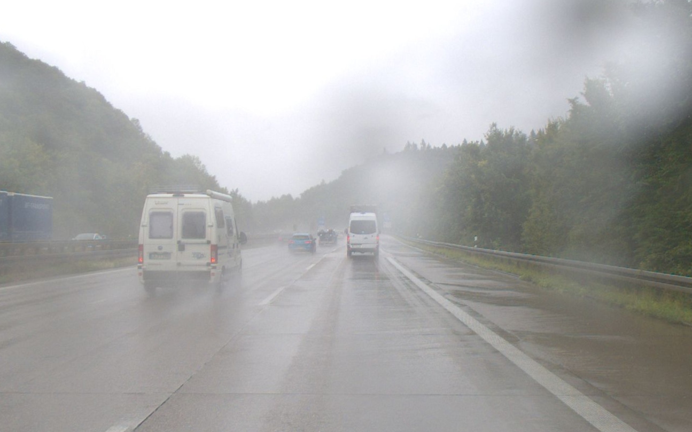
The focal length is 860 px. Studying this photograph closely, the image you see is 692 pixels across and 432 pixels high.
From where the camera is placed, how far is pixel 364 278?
2043 inches

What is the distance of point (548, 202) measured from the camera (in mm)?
43102

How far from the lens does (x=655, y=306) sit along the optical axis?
16396 millimetres

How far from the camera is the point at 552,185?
43.8 meters

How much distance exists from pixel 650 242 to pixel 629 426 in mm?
22948

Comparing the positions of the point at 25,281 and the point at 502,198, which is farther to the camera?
the point at 502,198

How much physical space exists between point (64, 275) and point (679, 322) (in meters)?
23.0

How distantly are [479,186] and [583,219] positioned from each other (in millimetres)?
31686

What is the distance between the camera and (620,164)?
31863mm

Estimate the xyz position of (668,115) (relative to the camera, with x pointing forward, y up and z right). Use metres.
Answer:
(24.44, 2.75, 9.20)

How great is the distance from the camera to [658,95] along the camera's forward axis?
2716 centimetres

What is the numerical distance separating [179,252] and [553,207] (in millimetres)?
27036

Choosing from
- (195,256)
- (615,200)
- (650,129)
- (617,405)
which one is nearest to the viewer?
(617,405)

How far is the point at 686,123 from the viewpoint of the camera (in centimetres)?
2369

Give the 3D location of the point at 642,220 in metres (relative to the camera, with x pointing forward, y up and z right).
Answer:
(29.68, -0.16, 10.29)

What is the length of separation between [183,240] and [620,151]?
742 inches

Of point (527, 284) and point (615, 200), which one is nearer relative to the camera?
point (527, 284)

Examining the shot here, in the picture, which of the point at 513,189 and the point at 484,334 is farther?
the point at 513,189

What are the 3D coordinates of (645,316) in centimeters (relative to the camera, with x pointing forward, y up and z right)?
(1693, -190, 594)

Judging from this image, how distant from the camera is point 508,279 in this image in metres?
31.1

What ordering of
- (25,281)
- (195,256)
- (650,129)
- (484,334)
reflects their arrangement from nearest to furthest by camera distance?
(484,334), (195,256), (25,281), (650,129)

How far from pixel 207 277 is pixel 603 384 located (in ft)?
40.8

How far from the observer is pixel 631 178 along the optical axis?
30.3 metres
